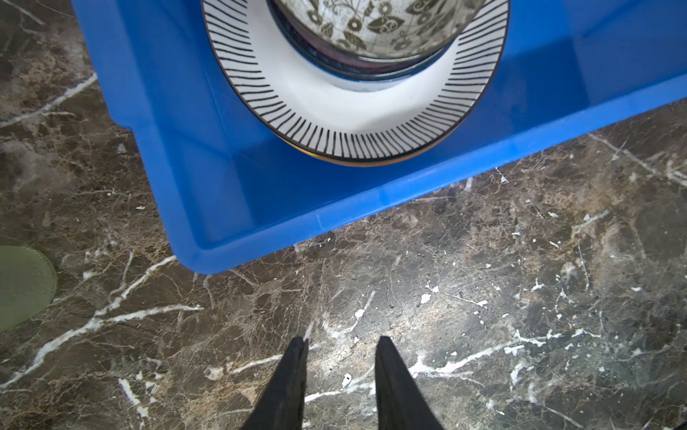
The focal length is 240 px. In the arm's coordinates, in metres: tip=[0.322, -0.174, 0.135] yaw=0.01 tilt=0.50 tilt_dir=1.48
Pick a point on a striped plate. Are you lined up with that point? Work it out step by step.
Striped plate: at (353, 111)
Going straight down, the gripper lands at: (329, 279)
Error right in the picture ≈ 0.017 m
Error up in the picture ≈ 0.127 m
Picture right, in the arm's axes = (cos(yaw), sin(yaw)) = (cos(0.01), sin(0.01)) = (1.000, 0.010)
Picture up, in the arm's axes = (-sin(yaw), cos(yaw)) = (-0.010, 1.000)
Move = error right · picture right + error up · picture up = 0.017 · (1.000, 0.010) + 0.127 · (-0.010, 1.000) = (0.016, 0.127) m
Target = tip + move = (0.322, -0.174) + (0.016, 0.127) = (0.338, -0.047) m
Distance to move = √(0.016² + 0.127²) = 0.128 m
Lined up (within 0.02 m)? 0.128 ≥ 0.02, so no
